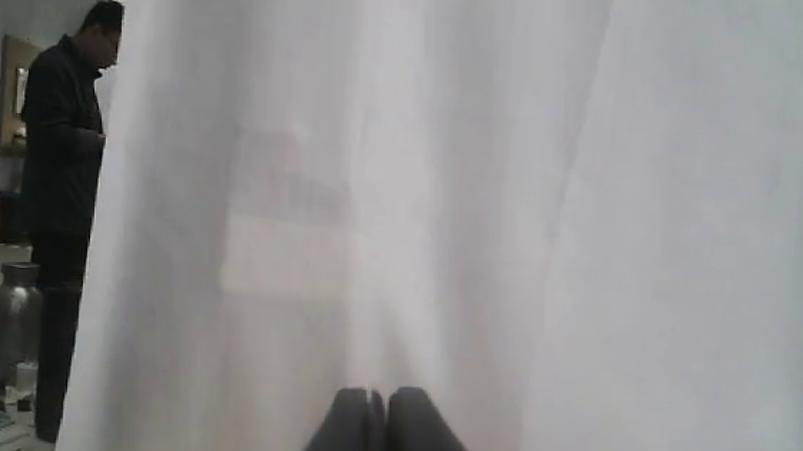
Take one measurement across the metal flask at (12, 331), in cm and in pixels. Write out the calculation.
Physical size ≈ 15.7 cm
Endpoints: (10, 386), (16, 262)
Apparent size = √((16 - 10)² + (386 - 262)²) = 124 px
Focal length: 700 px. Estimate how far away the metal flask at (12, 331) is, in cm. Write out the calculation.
Depth = focal length · physical size / apparent size = 700 · 15.7 / 124 = 88.6 cm
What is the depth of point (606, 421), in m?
0.664
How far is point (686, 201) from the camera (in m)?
0.653
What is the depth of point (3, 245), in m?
4.468
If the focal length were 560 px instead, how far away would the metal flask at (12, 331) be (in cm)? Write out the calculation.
Depth = focal length · physical size / apparent size = 560 · 15.7 / 124 = 70.9 cm
